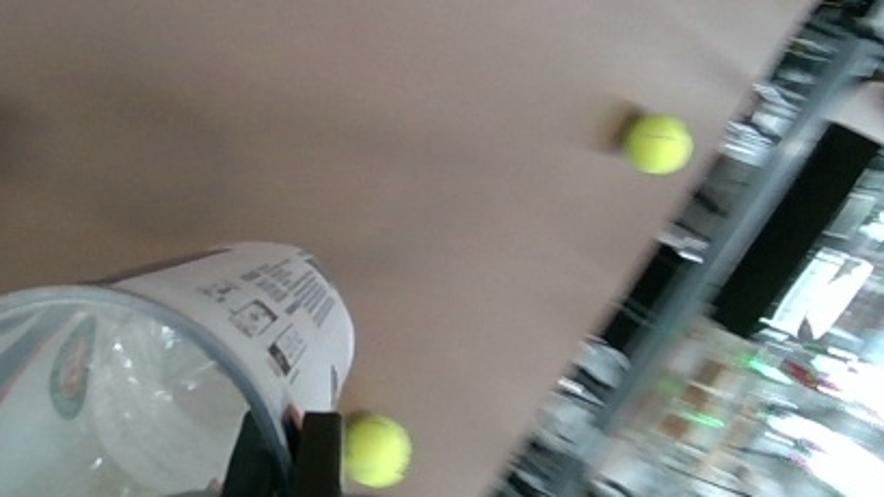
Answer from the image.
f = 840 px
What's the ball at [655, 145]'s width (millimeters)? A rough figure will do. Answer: 74 millimeters
